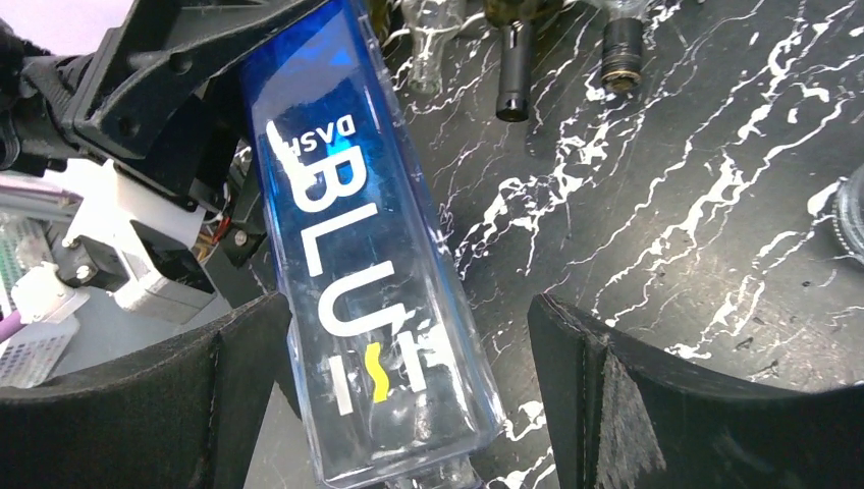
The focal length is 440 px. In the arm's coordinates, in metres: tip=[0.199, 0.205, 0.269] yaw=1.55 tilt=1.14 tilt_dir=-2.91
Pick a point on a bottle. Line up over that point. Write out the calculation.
Bottle: pixel (397, 392)
Going straight down, the gripper lands at: (409, 301)
Error right in the picture ~ 0.002 m
Error up in the picture ~ -0.028 m
Picture right, in the arm's axes = (cos(yaw), sin(yaw)) = (cos(1.55), sin(1.55)) = (0.021, 1.000)
Picture up, in the arm's axes = (-sin(yaw), cos(yaw)) = (-1.000, 0.021)
Move = error right * picture right + error up * picture up = 0.002 * (0.021, 1.000) + (-0.028) * (-1.000, 0.021) = (0.028, 0.001) m
Goal = tip + move = (0.199, 0.205) + (0.028, 0.001) = (0.227, 0.206) m
Distance to move = sqrt(0.028**2 + 0.001**2) = 0.028 m
Lined up before moving (within 0.02 m)? 0.028 >= 0.02, so no
